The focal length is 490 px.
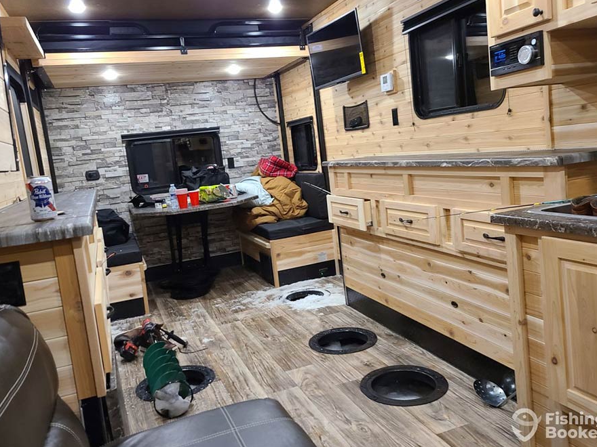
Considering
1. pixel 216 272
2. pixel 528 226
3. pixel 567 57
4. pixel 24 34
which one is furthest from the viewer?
pixel 216 272

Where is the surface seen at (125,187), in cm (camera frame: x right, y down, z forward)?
(-198, -42, 555)

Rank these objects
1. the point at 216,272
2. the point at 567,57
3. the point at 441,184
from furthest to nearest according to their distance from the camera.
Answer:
the point at 216,272
the point at 441,184
the point at 567,57

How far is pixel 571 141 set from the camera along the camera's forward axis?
2384 millimetres

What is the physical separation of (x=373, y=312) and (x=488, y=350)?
3.94 ft

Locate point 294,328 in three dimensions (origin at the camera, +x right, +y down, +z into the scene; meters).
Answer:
(-0.03, 0.79, 3.71)

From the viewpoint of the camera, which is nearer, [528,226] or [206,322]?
[528,226]

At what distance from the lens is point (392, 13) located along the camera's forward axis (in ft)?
12.3

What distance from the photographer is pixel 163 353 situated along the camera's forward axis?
9.64ft

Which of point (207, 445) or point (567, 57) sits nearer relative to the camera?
point (207, 445)

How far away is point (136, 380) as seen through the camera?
10.2ft

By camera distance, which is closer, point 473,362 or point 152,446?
point 152,446

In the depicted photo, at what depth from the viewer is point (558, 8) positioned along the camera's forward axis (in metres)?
1.89

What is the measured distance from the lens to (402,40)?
3.65 m

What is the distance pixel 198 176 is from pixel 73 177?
1.36 m

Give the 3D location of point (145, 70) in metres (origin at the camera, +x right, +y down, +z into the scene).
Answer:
(-1.53, -1.53, 4.83)

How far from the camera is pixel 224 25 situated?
191 inches

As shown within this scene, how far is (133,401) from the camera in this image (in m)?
2.84

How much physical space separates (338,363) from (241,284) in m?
2.21

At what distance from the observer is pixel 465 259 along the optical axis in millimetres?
2631

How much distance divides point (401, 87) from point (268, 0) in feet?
5.17

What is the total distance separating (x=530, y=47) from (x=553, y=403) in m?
1.41

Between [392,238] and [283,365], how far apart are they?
108cm
